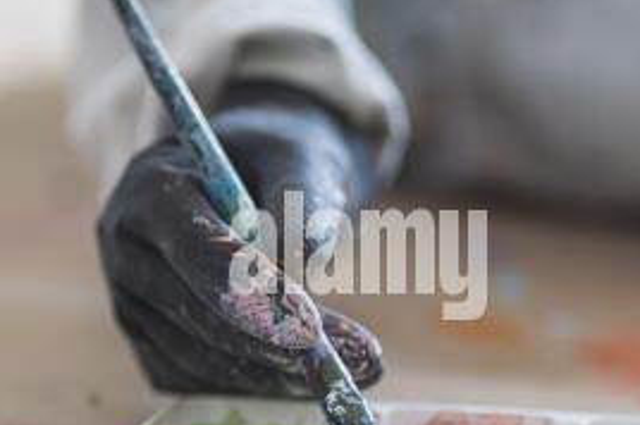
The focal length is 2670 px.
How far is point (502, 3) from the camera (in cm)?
112.2
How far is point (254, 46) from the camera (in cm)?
92.7
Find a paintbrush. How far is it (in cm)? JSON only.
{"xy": [244, 220], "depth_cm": 78.9}
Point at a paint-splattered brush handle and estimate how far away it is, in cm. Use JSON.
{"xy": [177, 99], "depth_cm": 79.0}
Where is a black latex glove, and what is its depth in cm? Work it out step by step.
Location: (204, 249)
Opposite edges: (180, 392), (287, 91)
Size in pixels = √((287 - 180)² + (392 - 91)²) = 319 px
Real size ≈ 9.8 cm
Distance from the camera = focal length × real size / size in pixels = 2670 × 9.8 / 319 = 82.0 cm
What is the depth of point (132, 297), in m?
0.845
